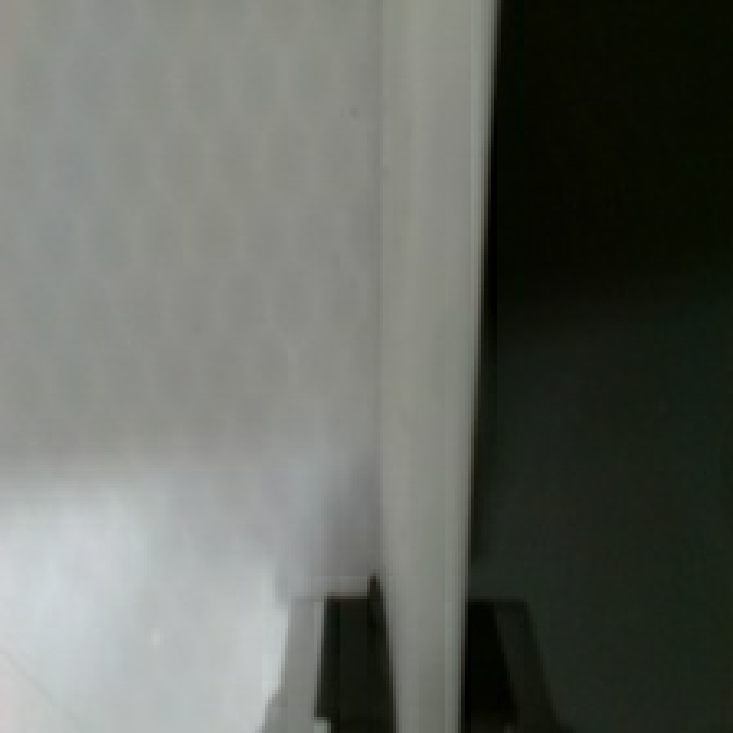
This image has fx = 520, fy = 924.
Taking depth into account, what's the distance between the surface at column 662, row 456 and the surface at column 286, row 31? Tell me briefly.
roughly 3.0 inches
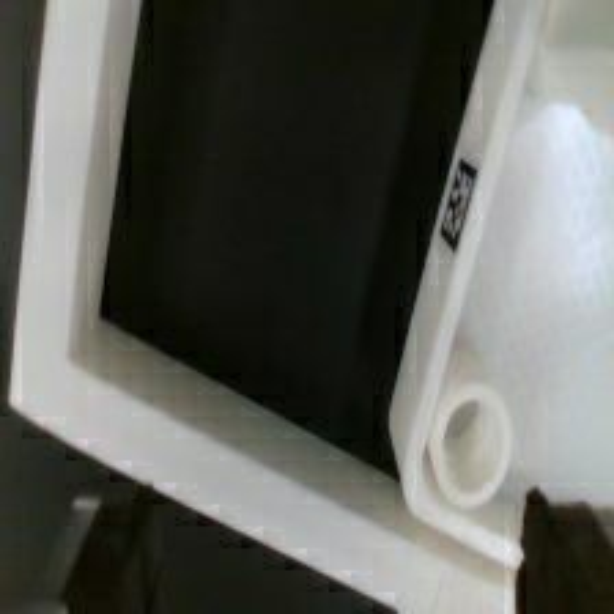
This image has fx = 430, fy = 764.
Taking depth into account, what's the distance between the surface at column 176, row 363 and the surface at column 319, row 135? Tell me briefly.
roughly 3.5 inches
